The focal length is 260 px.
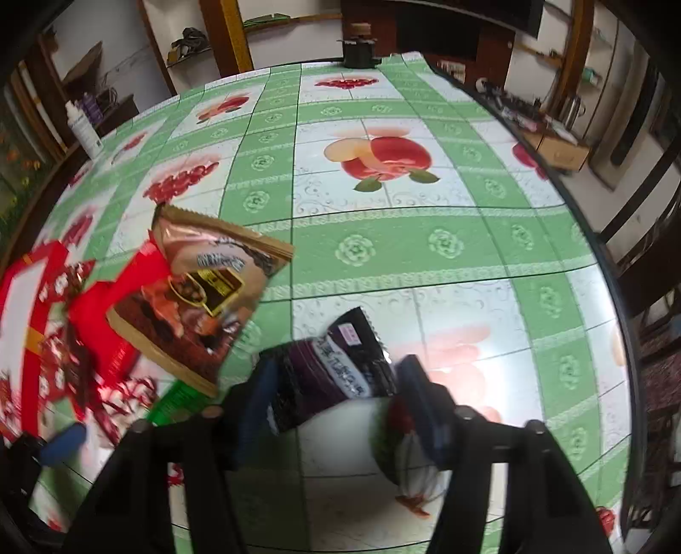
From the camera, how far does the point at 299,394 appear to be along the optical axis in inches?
4.43

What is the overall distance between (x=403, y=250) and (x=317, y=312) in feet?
0.209

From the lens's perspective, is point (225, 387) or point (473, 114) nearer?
point (225, 387)

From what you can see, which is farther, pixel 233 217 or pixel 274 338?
pixel 233 217

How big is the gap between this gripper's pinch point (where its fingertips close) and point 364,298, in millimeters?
39

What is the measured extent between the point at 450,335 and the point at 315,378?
2.92 inches

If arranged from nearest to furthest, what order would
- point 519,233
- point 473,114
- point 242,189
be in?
point 519,233, point 242,189, point 473,114

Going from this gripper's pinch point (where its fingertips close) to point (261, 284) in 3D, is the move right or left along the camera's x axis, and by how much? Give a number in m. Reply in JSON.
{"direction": "left", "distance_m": 0.041}

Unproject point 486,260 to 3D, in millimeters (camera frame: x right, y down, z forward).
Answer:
(97, -22, 147)

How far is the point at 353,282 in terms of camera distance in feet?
0.484

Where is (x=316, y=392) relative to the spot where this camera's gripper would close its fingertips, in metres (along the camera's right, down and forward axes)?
(-0.010, 0.008, -0.017)

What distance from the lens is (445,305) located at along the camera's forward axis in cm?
13.7

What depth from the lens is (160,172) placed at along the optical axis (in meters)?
0.227

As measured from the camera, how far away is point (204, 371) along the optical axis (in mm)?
118

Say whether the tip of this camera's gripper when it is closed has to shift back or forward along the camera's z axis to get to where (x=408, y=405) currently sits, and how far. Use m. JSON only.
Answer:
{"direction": "back", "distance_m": 0.031}

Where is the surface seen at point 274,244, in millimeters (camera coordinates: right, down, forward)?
(-35, -28, 145)

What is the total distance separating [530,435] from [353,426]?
81 mm

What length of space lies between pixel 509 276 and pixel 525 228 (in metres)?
0.053

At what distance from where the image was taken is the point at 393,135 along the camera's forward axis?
0.696 ft

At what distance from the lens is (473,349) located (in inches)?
4.91

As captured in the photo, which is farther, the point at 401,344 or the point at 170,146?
the point at 170,146

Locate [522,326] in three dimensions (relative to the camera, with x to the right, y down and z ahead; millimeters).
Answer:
(111, 20, 126)

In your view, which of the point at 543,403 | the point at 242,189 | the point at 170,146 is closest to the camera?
the point at 543,403

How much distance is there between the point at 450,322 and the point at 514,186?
0.149m

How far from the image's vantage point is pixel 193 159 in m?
0.227

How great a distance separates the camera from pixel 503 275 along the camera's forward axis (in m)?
0.142

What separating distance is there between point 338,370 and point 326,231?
0.090 m
